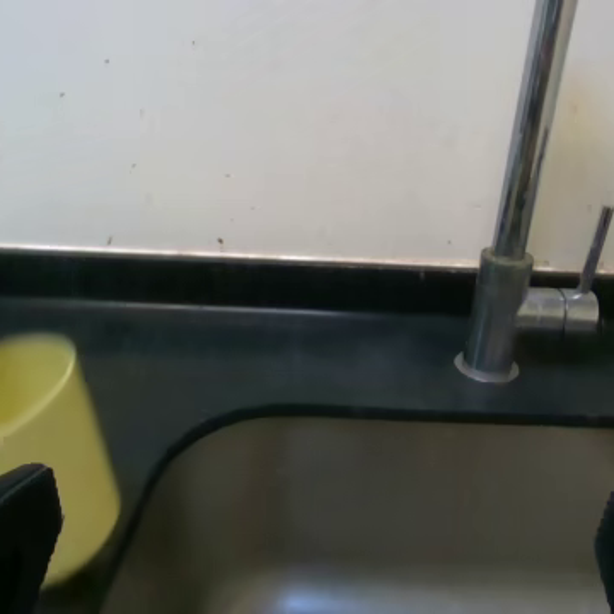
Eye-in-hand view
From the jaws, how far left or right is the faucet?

Right: 0.12 m.

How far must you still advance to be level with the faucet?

0.28 m.

